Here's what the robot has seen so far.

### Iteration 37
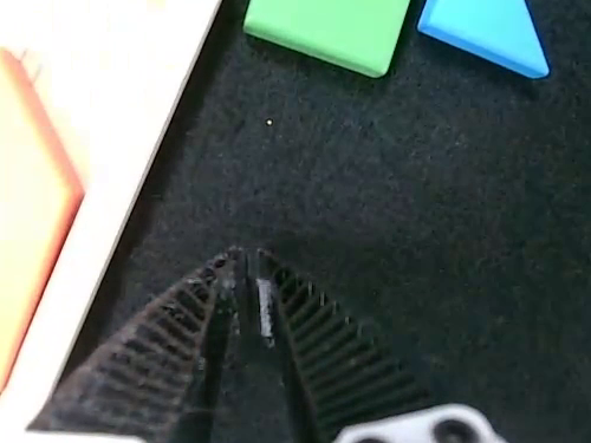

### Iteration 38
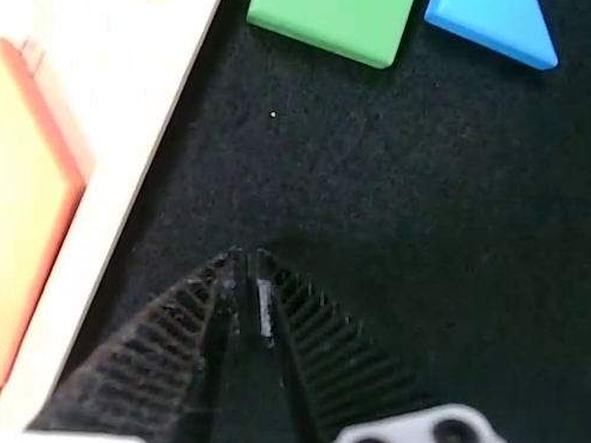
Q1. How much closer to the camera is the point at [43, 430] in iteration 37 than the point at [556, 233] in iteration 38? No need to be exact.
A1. 7 centimetres

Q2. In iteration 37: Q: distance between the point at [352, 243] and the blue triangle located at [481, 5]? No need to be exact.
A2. 7 centimetres

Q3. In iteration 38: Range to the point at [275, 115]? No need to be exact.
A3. 13 centimetres

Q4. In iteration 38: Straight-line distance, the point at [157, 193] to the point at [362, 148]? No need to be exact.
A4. 5 centimetres

